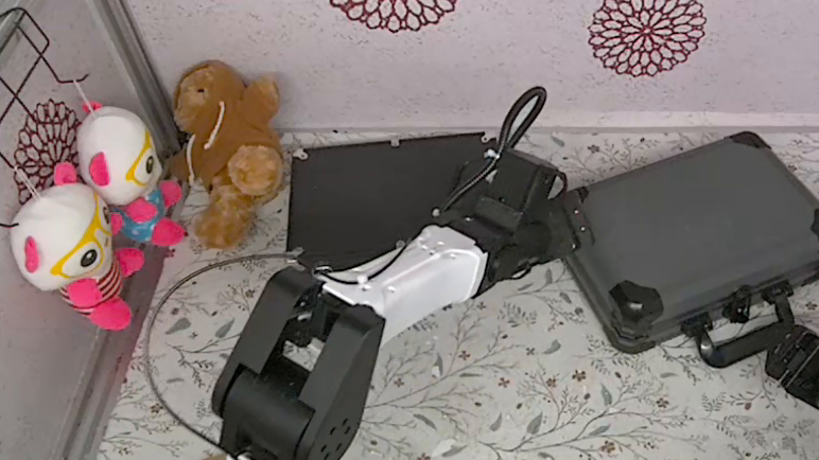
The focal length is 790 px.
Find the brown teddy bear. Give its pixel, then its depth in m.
(232, 156), 1.002 m
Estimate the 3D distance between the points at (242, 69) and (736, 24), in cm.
73.7
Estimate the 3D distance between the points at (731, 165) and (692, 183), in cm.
6.6
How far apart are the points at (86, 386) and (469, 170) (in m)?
0.575
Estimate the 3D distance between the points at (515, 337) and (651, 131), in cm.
43.6
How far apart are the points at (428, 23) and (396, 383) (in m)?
0.510
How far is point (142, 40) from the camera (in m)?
1.133
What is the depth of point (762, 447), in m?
0.920
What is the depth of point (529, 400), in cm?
95.8
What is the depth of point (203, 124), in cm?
112.2
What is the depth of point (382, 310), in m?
0.583
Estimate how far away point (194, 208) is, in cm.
114.7
